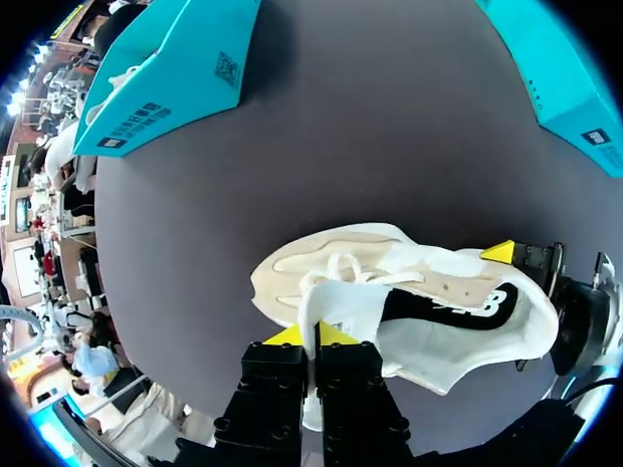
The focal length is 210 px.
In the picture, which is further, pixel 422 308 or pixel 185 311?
pixel 185 311

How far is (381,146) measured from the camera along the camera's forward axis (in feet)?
0.636

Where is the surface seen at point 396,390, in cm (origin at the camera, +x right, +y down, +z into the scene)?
(11.6, 21.3, 21.5)

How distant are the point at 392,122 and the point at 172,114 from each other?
10.96 inches

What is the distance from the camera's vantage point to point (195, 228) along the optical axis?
0.263m

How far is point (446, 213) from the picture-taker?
18.4 cm

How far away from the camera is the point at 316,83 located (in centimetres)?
20.1

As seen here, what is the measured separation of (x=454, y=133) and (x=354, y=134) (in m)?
0.112

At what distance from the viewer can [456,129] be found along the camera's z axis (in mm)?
169

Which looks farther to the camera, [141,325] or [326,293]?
[141,325]

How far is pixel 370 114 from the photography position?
0.192 meters

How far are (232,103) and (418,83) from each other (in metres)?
0.225

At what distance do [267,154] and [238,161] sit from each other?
40mm

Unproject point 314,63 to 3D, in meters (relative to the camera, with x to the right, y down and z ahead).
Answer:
(0.003, -0.207, 0.198)

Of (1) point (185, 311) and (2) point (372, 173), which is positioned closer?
(2) point (372, 173)

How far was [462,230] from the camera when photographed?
0.181 m

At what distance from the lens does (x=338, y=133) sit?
20.3 centimetres

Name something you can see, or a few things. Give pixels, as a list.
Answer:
- white tongue [345,307]
